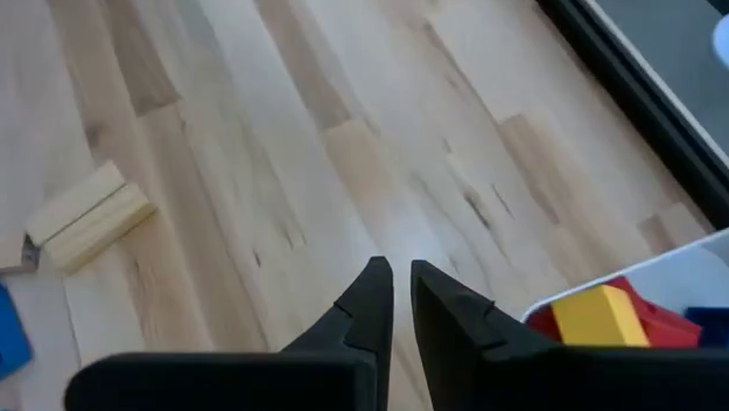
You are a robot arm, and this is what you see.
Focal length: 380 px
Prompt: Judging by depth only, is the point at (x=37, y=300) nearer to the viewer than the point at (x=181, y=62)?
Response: yes

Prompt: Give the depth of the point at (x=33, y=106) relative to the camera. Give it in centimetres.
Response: about 32.3 cm

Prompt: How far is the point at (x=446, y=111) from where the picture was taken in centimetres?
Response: about 30.7 cm

